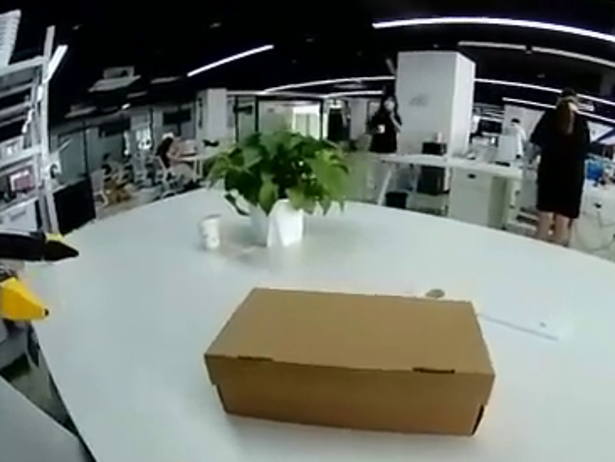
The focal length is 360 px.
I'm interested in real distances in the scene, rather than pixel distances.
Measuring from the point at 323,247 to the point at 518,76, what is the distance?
6.683 metres

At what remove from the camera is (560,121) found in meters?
2.178

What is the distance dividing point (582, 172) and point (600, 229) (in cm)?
51.1

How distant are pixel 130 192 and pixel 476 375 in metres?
6.016

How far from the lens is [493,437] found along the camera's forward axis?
29.7 centimetres

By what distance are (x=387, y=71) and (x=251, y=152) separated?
5.926m

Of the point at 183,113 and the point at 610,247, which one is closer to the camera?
the point at 610,247

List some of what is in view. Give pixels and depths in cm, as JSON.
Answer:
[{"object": "box", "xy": [352, 360], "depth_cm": 32.0}, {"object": "small cup", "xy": [210, 234], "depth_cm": 96.1}, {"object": "potted plant", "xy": [278, 183], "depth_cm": 85.6}]

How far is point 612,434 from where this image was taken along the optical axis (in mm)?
251

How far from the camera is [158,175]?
548.4 cm

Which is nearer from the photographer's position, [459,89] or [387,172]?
[387,172]

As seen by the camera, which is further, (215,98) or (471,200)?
(215,98)

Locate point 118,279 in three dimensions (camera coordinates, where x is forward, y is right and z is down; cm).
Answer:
(82.4, -49.4, 9.4)

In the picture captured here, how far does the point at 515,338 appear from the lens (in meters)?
0.475

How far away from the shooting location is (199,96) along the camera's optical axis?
6.742m

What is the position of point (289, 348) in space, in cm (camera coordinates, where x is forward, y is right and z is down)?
(34.8, -2.0, 11.8)

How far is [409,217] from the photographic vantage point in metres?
1.210

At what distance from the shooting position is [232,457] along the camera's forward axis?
0.311m
